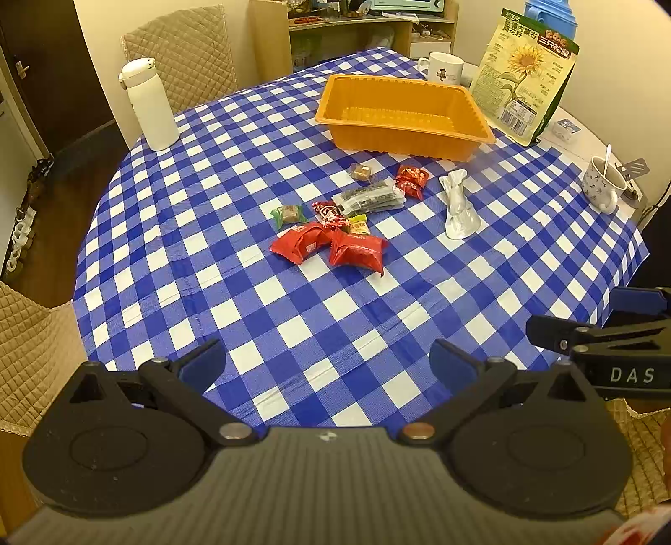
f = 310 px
Operator: Tell me how far into the scene the surface at <334, 216> sits, measured from the camera.
Robot: 37.0cm.
Operator: Give me the depth of the surface at <482, 51>.
Robot: 109.7cm.
Operator: Give me the range from the camera to the surface at <406, 52>.
Robot: 117.7cm.
Operator: delta depth the surface at <253, 30> vs the surface at <492, 252>?
Robot: 76.2cm.
Operator: Work out how far the surface at <530, 166> is from the camera's viewpoint.
Robot: 46.5cm.
Operator: How far is the surface at <530, 166> to the surface at <406, 52>?
Robot: 107.7cm.
